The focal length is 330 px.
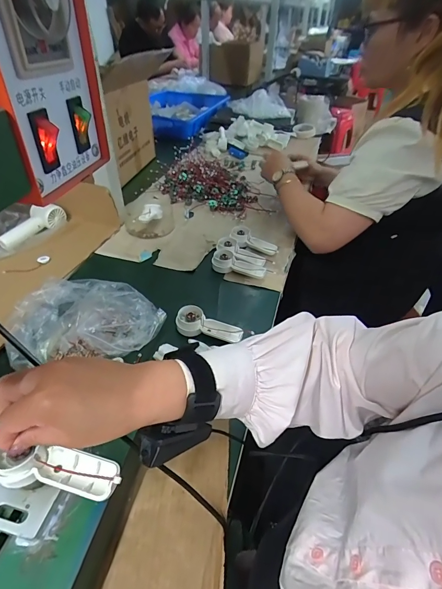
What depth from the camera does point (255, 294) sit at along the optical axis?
24.44 inches

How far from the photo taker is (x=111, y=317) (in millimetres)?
536

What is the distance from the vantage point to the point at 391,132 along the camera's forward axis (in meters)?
0.604

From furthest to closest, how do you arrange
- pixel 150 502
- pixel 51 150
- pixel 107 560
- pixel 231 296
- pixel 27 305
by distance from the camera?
1. pixel 231 296
2. pixel 27 305
3. pixel 150 502
4. pixel 107 560
5. pixel 51 150

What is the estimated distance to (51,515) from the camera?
11.48 inches

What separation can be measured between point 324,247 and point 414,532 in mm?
594

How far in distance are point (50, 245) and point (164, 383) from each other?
0.561 meters

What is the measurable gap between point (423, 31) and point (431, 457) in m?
0.794

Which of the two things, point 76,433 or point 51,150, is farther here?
point 76,433

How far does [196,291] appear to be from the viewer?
2.083 feet

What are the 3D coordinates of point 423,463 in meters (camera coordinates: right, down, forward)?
(0.153, 0.127, 0.246)

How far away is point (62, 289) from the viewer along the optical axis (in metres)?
0.541

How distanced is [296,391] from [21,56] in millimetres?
299

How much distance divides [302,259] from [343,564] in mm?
583

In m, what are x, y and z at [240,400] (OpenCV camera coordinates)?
(0.018, 0.099, 0.302)

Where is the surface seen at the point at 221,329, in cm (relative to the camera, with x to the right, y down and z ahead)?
(0.0, 5.7, 53.0)

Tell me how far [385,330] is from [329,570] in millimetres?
225

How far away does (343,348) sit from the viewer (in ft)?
1.113

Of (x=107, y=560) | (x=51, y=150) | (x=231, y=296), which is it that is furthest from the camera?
(x=231, y=296)

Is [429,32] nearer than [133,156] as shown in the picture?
Yes

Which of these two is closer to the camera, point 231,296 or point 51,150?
point 51,150

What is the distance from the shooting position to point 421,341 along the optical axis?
284 mm

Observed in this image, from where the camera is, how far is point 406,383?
29.0cm
